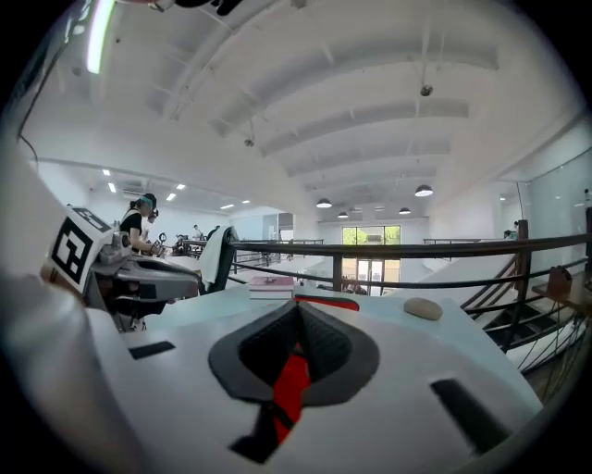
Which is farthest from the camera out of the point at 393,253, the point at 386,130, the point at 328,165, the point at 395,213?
the point at 395,213

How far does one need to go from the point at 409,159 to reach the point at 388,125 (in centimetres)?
167.7

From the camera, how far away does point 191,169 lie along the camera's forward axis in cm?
242.6

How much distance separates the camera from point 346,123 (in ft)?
8.861

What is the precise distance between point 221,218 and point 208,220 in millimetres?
695

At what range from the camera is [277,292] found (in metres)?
0.665

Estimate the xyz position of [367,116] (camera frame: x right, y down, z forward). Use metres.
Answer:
(1.571, -2.635, 2.416)

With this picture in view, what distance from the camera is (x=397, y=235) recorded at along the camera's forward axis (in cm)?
633.1

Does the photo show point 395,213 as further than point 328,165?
Yes

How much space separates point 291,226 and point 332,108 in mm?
4908

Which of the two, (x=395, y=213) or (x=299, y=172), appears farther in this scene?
(x=395, y=213)

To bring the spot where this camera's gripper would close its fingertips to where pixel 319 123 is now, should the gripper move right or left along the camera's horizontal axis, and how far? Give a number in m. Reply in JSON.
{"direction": "right", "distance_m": 0.528}

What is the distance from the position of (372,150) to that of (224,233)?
4.537 m

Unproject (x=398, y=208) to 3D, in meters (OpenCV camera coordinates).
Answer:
(4.879, -1.178, 5.924)

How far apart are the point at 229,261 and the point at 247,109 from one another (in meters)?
3.009

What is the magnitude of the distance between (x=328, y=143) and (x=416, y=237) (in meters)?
6.098

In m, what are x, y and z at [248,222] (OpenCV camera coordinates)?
(-2.581, -0.536, 7.027)

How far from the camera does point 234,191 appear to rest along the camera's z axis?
11.548 ft

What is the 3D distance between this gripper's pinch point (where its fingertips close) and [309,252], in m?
0.898

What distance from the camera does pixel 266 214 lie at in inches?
265.75

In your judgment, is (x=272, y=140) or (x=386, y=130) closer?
(x=386, y=130)

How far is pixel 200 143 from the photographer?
2.436 m

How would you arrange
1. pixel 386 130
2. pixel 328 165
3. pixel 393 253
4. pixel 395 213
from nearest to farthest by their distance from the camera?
pixel 393 253 < pixel 386 130 < pixel 328 165 < pixel 395 213

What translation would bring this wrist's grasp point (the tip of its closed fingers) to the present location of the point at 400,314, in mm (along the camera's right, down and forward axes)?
(428, 283, 347)

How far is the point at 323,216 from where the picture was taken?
25.118 ft

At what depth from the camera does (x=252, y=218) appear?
22.945ft

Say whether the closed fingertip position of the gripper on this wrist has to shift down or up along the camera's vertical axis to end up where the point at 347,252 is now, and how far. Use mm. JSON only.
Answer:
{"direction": "down", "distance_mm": 67}
